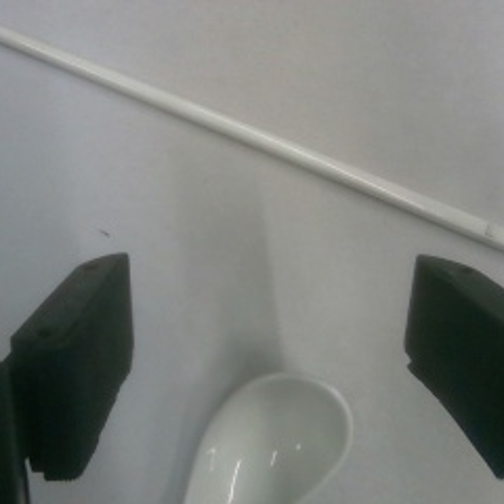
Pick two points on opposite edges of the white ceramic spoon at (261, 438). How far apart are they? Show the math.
True size ≈ 4.9 cm
Edge pixels: (204, 438), (351, 438)
Apparent size = 351 - 204 = 147 px
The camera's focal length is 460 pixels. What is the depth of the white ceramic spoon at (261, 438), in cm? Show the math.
Distance = focal length · true size / apparent size = 460 · 4.9 / 147 = 15.3 cm
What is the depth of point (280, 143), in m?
0.159
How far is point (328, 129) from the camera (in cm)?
16.2
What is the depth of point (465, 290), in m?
0.080
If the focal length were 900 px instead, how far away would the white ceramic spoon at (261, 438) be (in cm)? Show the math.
Distance = focal length · true size / apparent size = 900 · 4.9 / 147 = 30.0 cm
